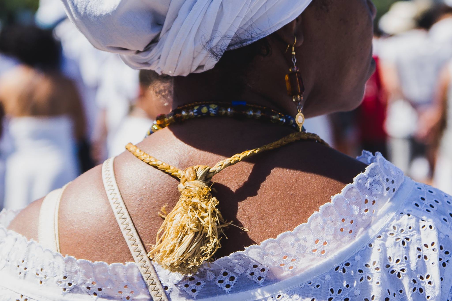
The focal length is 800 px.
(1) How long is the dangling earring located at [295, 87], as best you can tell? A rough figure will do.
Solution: around 4 inches
